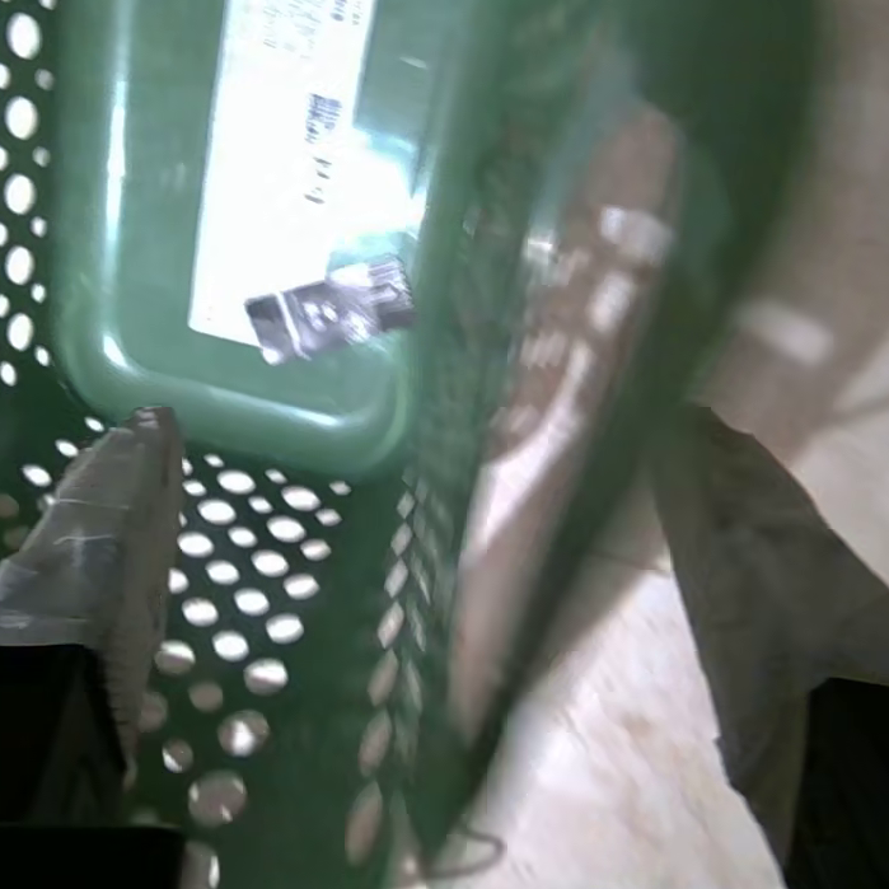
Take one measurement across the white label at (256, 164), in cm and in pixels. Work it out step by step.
True size: about 6.4 cm
Opposite edges: (208, 157), (335, 176)
Apparent size = sqrt((335 - 208)^2 + (176 - 157)^2) = 128 px
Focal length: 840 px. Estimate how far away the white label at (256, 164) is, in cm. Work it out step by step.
Depth = focal length * true size / apparent size = 840 * 6.4 / 128 = 42.0 cm
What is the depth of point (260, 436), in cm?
45.5
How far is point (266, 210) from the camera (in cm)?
42.4
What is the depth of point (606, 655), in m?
0.499
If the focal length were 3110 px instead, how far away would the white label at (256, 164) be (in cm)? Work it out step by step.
Depth = focal length * true size / apparent size = 3110 * 6.4 / 128 = 155.5 cm
